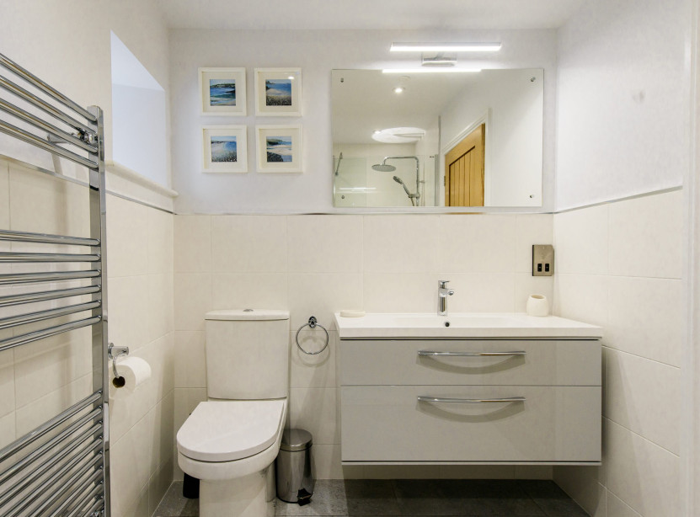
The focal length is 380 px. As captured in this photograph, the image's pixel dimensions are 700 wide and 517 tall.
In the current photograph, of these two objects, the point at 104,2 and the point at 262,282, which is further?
the point at 262,282

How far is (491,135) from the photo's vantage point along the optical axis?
77.5 inches

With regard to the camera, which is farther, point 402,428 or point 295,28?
point 295,28

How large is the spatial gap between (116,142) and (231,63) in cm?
68

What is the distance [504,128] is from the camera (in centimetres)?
198

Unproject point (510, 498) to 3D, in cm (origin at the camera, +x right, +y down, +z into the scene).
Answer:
(77, 114, 183)

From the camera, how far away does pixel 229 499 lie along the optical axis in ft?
4.70

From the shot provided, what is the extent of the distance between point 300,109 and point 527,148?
119cm

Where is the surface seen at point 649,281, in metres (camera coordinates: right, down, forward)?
(1.06, 0.08, 1.36)

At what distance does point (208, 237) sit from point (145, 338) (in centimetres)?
57

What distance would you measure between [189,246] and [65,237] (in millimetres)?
1011

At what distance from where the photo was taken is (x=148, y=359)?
1670mm

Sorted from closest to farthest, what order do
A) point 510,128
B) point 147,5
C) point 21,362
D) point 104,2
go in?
1. point 21,362
2. point 104,2
3. point 147,5
4. point 510,128

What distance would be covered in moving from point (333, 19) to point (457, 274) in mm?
1411

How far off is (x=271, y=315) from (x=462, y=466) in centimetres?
125

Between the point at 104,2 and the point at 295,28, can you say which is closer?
the point at 104,2

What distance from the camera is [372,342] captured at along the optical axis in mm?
1519

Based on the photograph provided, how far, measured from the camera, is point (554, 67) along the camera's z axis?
6.50 ft

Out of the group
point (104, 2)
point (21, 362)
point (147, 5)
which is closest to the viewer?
point (21, 362)

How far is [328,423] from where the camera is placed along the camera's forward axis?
1968 millimetres

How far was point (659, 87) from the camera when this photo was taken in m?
1.32

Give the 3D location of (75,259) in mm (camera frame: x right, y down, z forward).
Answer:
(-695, 3, 970)

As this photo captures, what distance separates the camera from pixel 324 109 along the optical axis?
1974mm
